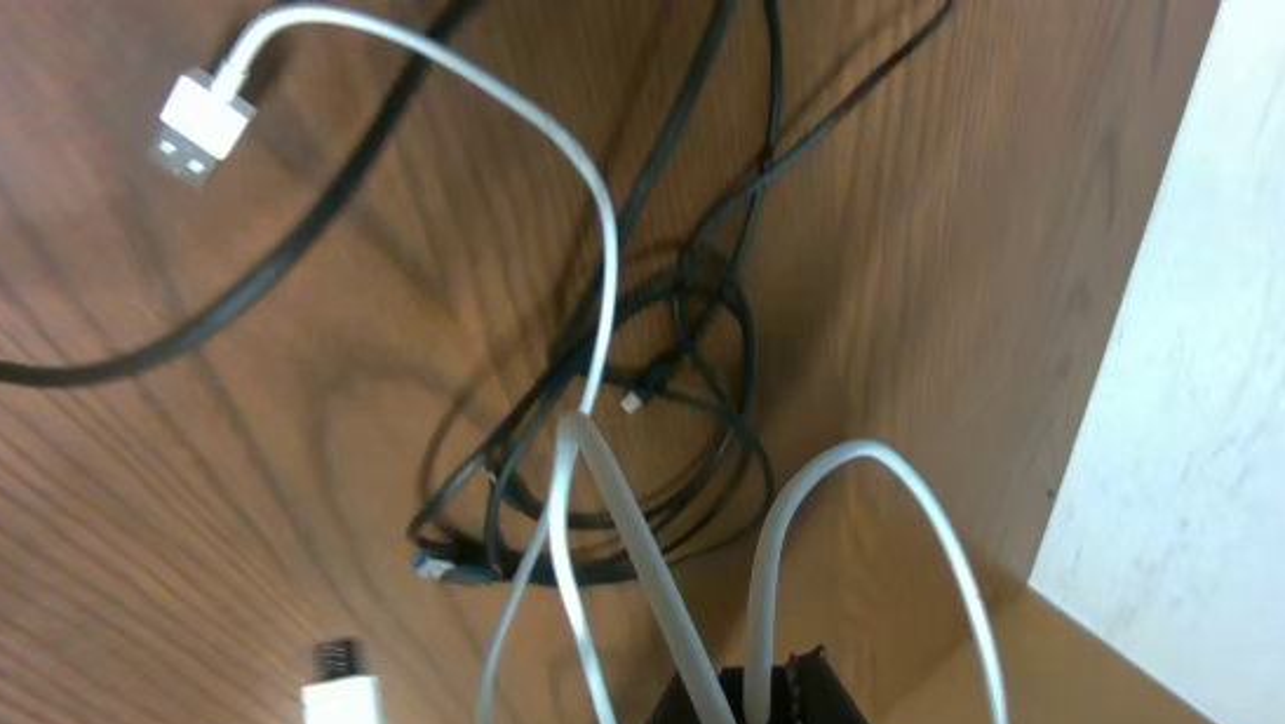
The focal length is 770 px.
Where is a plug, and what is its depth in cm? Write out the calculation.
Pixel: (205, 116)
Edges: (167, 170), (217, 95)
Size in the image = √((217 - 167)² + (170 - 95)²) = 90 px
Actual size ≈ 2.3 cm
Distance from the camera = focal length × actual size / size in the image = 770 × 2.3 / 90 = 19.7 cm
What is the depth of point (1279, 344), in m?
0.589
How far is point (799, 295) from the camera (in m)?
0.379
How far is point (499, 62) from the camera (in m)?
0.226
